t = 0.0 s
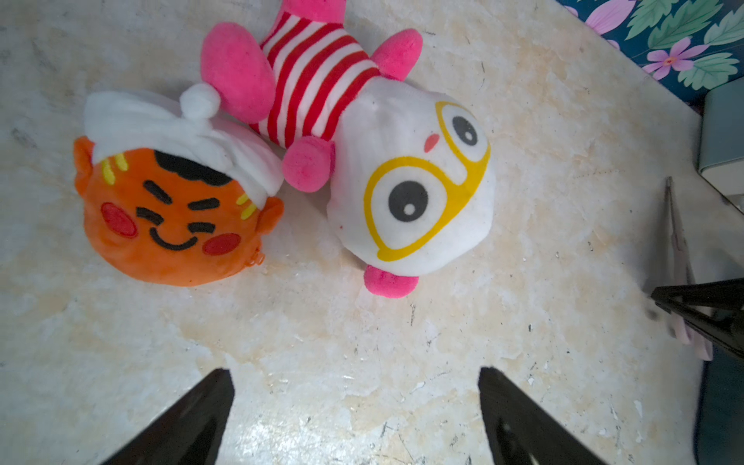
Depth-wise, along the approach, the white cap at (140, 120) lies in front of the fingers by 65 millimetres.
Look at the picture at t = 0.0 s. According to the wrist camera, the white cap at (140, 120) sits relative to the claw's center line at 78 millimetres up.
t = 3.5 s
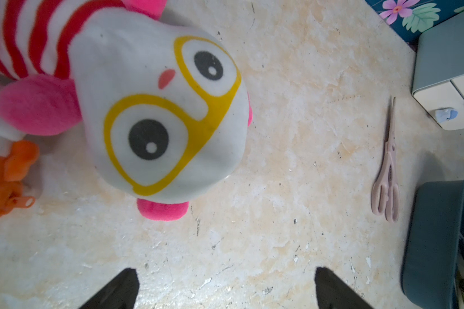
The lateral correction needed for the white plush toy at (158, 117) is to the left.
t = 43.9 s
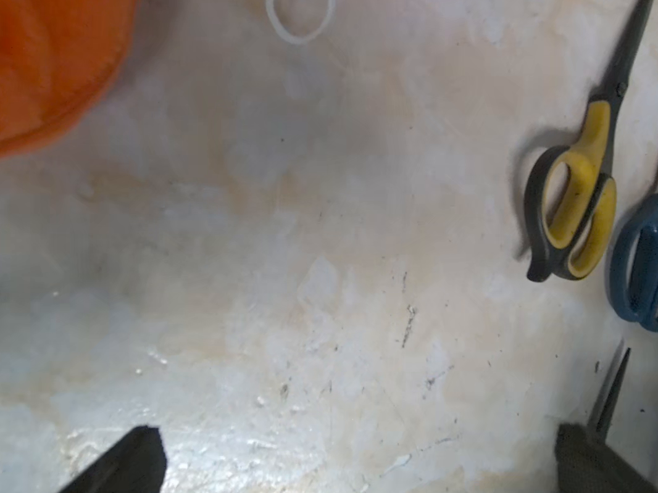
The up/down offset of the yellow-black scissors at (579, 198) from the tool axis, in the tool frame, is 3 millimetres up.
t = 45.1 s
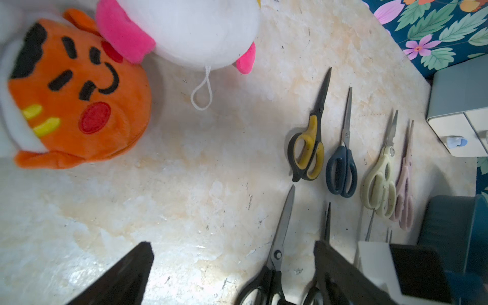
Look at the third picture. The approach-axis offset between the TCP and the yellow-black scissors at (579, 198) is 118 millimetres.
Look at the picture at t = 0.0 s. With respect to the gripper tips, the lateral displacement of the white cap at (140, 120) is 100 millimetres left.
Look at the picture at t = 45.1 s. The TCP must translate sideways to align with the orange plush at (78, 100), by 89 millimetres left.
